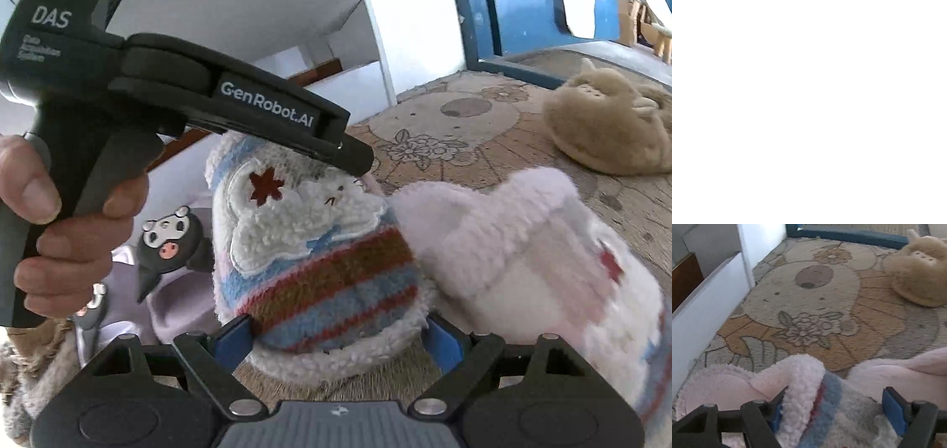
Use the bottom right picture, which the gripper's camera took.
1. I want to know how far the patterned rug @ (838, 308) is from the spot at (909, 291).
approx 0.118 meters
2. how much behind the spot at (706, 291) is the spot at (856, 269)
by 0.134 meters
3. Find the distance between the spot at (856, 269) and the spot at (691, 328).
I get 0.329 meters.
4. The spot at (706, 291) and the spot at (880, 333): distance?
Roughly 0.265 meters.
5. Would you say the patterned rug @ (838, 308) lies more than 0.2 meters from where the camera is? (yes/no)
yes
6. From this vantage point, how far off is the spot at (848, 334)?
0.326 meters, roughly.
7. Tell me the distance between the camera and the spot at (880, 333).
0.320 meters or so.
8. the depth at the spot at (691, 328)?
It's 0.297 meters away.
